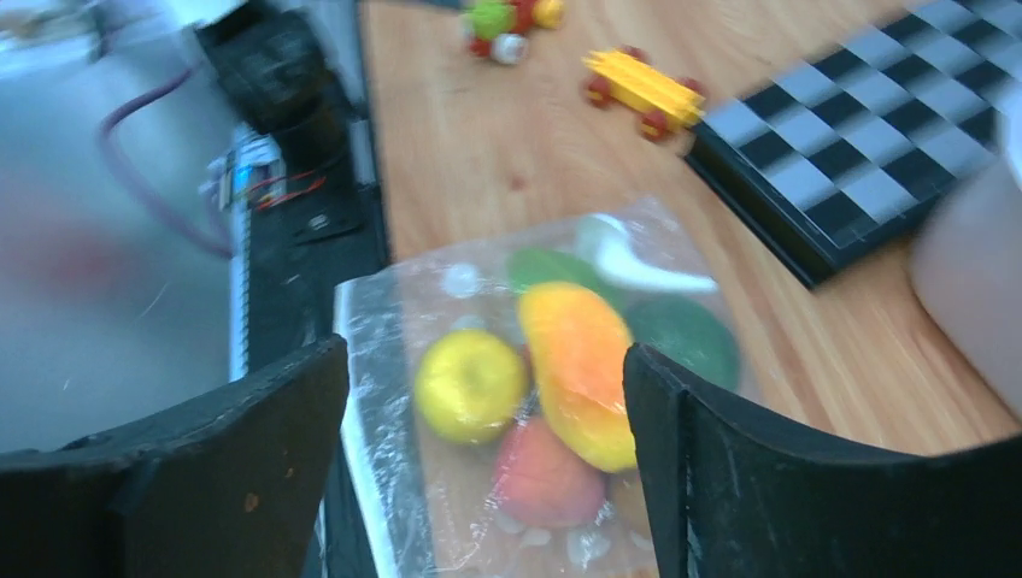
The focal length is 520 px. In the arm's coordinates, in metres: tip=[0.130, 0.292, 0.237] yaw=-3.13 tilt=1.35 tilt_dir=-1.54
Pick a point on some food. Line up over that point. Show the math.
Food: pixel (474, 373)
Where the gripper would land: (530, 459)
Gap right in the image ≈ -0.031 m
Gap up in the image ≈ 0.046 m
Image right, in the arm's axes = (cos(yaw), sin(yaw)) = (cos(-3.13), sin(-3.13)) = (-1.000, -0.012)
Image up, in the arm's axes = (-sin(yaw), cos(yaw)) = (0.012, -1.000)
Move = gap right · image right + gap up · image up = -0.031 · (-1.000, -0.012) + 0.046 · (0.012, -1.000) = (0.032, -0.046) m
New position = tip + move = (0.130, 0.292) + (0.032, -0.046) = (0.162, 0.246) m
Length of the move = √(0.032² + (-0.046)²) = 0.056 m
Lined up before the move (within 0.02 m)? 0.056 ≥ 0.02, so no
